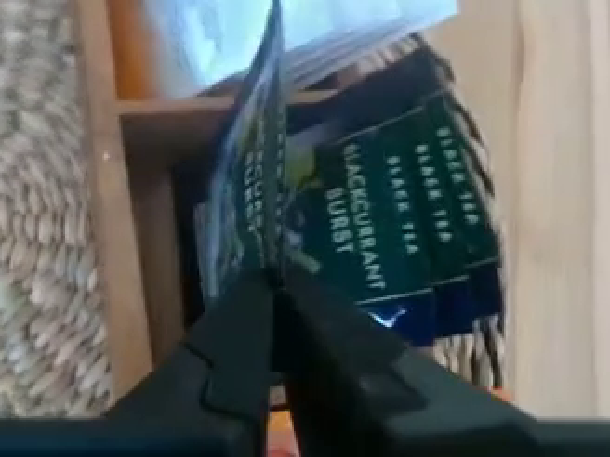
- pixel <527, 108> distance from pixel <296, 52> (metres): 0.142
- pixel <10, 56>–pixel <212, 45> distance (metres): 0.084
- measured depth of pixel <296, 52> (metres): 0.150
- pixel <341, 329> depth (from camera) (metres): 0.080
- distance from camera to pixel <10, 56> (metres): 0.189
- pixel <212, 45> or pixel <209, 316> nearer camera: pixel <209, 316>
- pixel <136, 95> z distance from camera (metres): 0.153
- viewer distance to pixel <527, 108> (metres): 0.259
